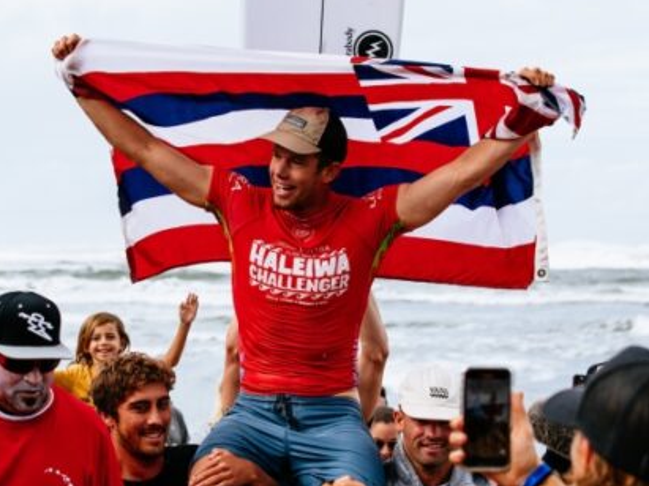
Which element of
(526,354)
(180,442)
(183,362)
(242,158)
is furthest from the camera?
(526,354)

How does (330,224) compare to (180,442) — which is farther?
(180,442)

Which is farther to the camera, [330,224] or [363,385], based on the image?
[363,385]

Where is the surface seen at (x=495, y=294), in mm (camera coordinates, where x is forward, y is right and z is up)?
(34024, 3811, -1147)

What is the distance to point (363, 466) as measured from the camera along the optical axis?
5168mm

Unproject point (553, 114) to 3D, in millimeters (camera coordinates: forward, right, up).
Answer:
(5319, 800, 450)

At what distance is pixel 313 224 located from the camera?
5480 mm

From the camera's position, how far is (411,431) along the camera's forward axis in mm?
5398

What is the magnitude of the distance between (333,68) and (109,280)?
3225 cm

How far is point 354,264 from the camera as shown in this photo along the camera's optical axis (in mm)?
5437

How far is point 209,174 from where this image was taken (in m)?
5.67

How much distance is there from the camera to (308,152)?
212 inches

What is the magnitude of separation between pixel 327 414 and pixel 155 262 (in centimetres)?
138

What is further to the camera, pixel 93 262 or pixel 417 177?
pixel 93 262

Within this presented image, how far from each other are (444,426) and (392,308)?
26248mm

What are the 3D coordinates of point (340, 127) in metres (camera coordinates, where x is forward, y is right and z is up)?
(5.51, 0.06, 0.42)

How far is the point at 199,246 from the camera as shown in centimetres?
641

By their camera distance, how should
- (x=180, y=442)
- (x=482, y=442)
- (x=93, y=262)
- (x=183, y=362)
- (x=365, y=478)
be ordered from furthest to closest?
(x=93, y=262)
(x=183, y=362)
(x=180, y=442)
(x=365, y=478)
(x=482, y=442)

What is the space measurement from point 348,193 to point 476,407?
3013 mm

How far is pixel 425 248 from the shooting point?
632 cm

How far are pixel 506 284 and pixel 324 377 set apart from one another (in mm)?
1189

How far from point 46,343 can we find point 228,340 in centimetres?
175

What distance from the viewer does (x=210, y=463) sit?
515 centimetres
